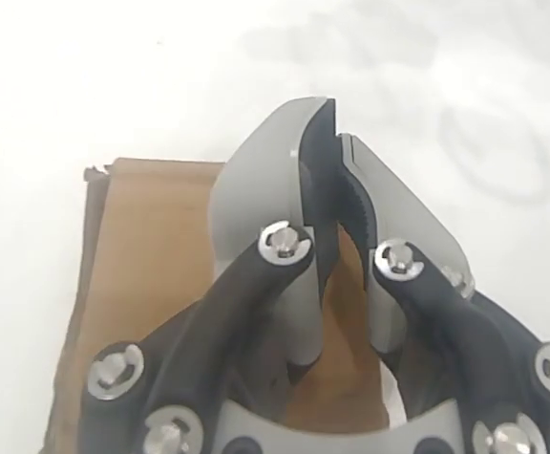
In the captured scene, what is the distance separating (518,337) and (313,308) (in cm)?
3.8

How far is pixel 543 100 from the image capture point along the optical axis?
0.738 feet

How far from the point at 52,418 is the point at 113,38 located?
0.184 m

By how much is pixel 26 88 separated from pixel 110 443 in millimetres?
229

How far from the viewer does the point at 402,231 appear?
0.095 metres

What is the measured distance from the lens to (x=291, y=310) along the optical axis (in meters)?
0.089

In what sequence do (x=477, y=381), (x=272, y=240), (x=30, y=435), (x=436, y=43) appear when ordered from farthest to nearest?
(x=436, y=43)
(x=30, y=435)
(x=272, y=240)
(x=477, y=381)

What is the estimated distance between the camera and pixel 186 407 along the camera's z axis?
2.78 inches

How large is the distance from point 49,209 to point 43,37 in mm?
100

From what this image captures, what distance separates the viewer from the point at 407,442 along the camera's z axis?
0.212ft

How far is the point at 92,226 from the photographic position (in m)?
0.227

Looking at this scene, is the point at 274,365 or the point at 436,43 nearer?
the point at 274,365

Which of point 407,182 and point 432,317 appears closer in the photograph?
point 432,317

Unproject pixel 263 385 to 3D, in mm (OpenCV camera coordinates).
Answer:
(-2, 28, 87)

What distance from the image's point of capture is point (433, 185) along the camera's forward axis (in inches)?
8.67

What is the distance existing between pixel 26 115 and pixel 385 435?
24.4 cm

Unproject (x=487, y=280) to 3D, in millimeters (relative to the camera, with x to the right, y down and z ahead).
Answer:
(99, 26, 209)

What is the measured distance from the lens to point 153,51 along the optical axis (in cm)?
24.8

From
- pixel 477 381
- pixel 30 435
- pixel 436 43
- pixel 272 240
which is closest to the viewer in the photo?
pixel 477 381

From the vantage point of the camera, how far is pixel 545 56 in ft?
0.756

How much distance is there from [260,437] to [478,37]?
9.68 inches

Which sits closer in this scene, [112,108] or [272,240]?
[272,240]

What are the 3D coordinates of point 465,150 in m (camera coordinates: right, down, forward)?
(0.098, -0.038, 0.223)
